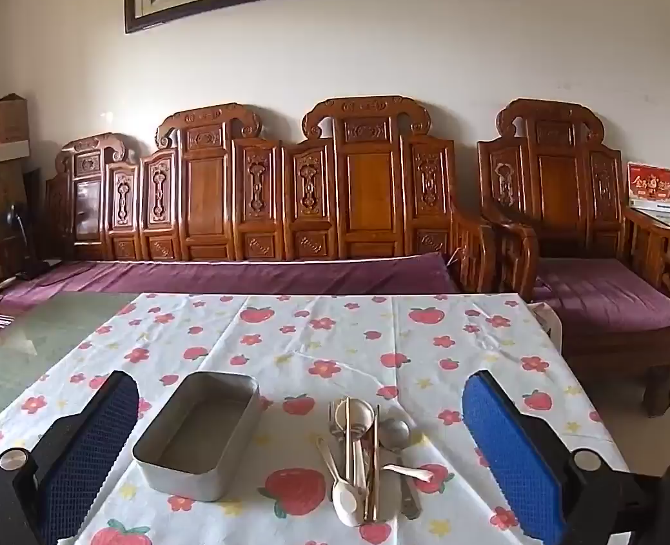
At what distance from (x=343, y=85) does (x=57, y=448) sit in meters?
1.67

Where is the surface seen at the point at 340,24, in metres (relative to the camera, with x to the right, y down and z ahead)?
(0.044, -1.029, 1.428)

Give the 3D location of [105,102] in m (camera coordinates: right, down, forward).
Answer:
(-1.153, -0.868, 1.643)

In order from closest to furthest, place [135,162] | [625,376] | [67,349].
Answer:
[67,349] < [625,376] < [135,162]

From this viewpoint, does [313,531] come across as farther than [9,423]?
No

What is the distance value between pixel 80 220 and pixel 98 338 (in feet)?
4.31

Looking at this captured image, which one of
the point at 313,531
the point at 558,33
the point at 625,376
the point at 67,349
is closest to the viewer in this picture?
the point at 313,531

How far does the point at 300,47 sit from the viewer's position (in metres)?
1.48

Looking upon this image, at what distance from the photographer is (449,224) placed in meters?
1.52

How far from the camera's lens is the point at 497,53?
138.0cm

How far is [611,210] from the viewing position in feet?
4.59

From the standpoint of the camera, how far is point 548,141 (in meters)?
1.42

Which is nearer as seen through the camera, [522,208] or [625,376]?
[625,376]

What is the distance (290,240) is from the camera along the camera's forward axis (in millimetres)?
1617

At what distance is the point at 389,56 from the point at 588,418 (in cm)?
147.5

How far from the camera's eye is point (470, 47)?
139.0 centimetres

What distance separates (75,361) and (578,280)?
147.5cm

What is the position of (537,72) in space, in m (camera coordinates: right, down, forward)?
(0.880, -0.836, 1.378)

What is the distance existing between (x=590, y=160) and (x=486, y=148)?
0.49 metres

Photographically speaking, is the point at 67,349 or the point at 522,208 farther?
the point at 522,208

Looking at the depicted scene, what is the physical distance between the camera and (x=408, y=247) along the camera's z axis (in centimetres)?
155.8

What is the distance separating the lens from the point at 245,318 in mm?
879

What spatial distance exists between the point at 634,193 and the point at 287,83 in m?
1.61
